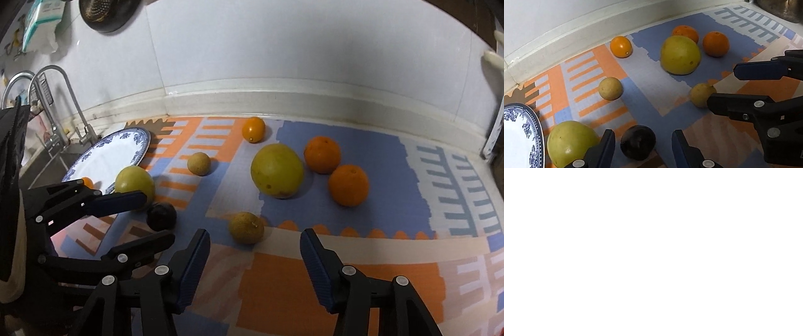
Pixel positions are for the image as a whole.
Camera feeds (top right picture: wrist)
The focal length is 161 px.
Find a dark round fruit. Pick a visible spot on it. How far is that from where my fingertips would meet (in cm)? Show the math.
Where the fingertips would meet: at (643, 134), depth ≈ 13.1 cm
Dark round fruit: at (638, 142), depth ≈ 12.1 cm
Forward = object depth - fingertip depth = 12.1 - 13.1 = -1.0 cm
Right of the fingertips ≈ -0.3 cm
Down from the fingertips ≈ 0.4 cm
Straight-line distance = √(forward² + right² + down²) = √((-1.0)² + (-0.3)² + 0.4²) = 1.1 cm
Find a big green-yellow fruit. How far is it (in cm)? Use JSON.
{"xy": [572, 144], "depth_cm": 11.0}
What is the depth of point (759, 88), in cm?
16.7
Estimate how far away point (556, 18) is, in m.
0.24
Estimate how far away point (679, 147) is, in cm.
9.9
